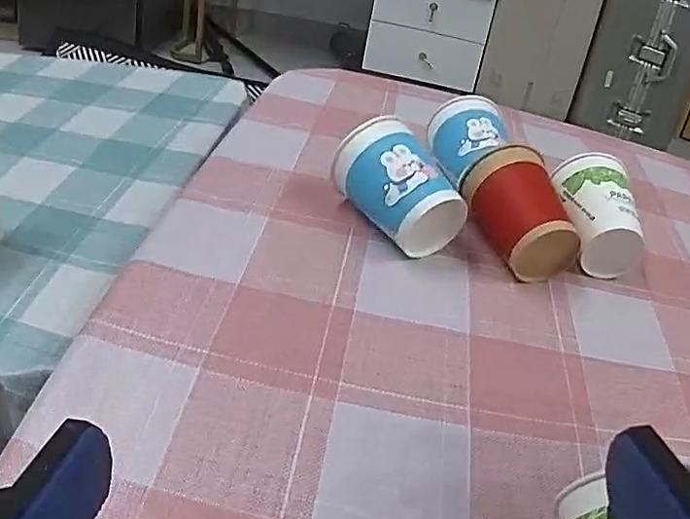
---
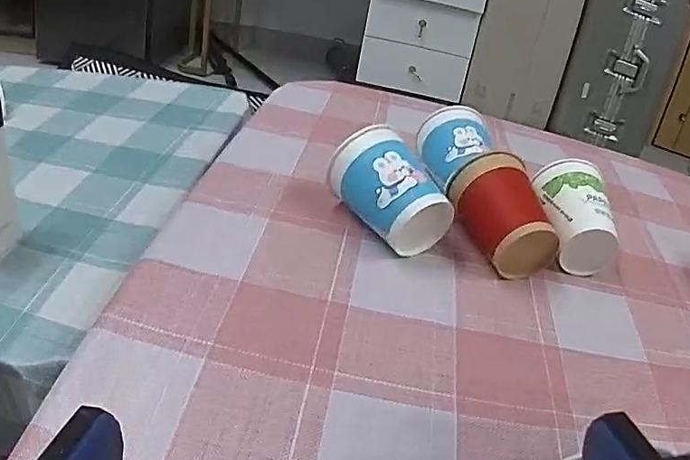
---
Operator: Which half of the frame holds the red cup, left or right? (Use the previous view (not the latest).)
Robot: right
